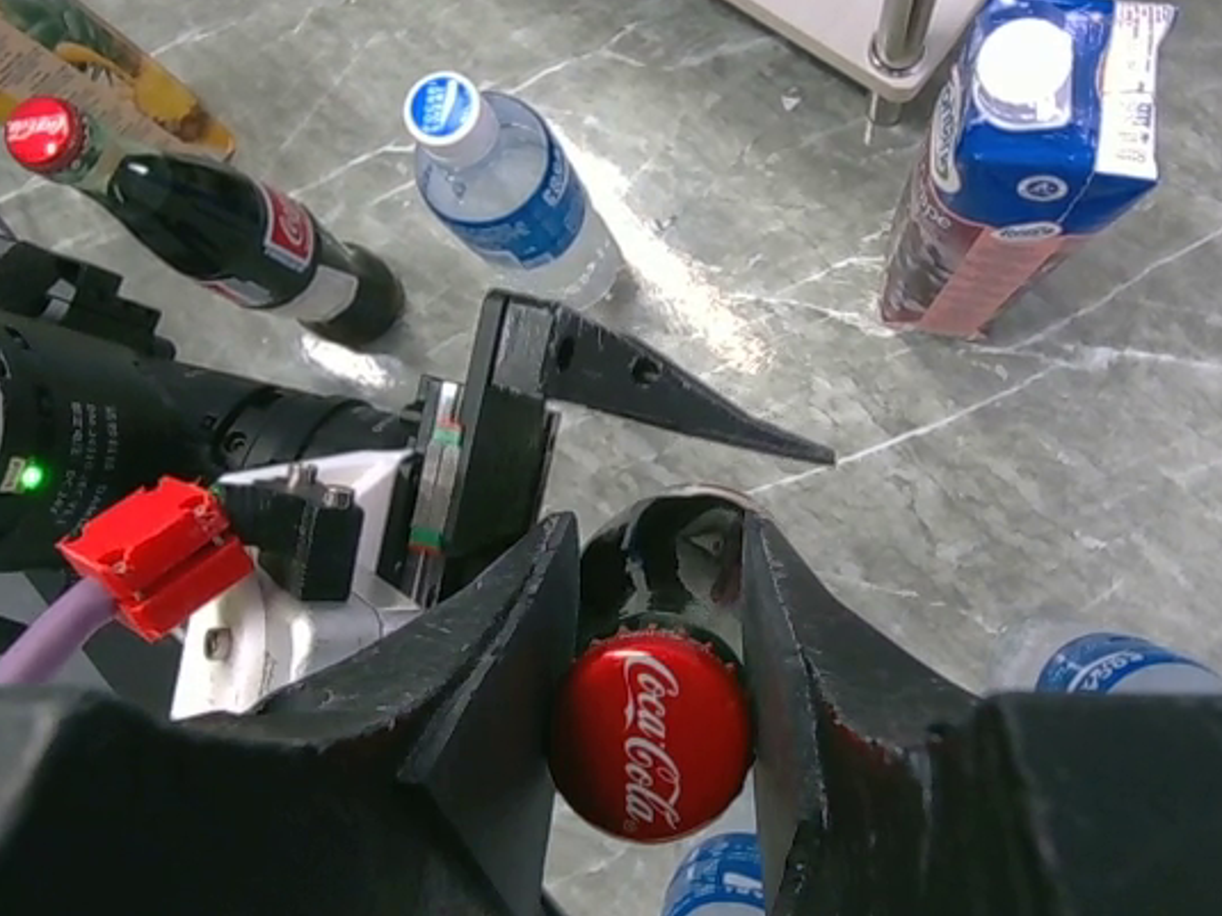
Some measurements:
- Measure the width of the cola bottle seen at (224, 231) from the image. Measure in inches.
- Just about 2.0 inches.
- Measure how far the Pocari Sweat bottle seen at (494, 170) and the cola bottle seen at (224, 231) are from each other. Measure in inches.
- My estimate is 5.0 inches.
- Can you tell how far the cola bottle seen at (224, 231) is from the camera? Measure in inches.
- 15.4 inches, roughly.
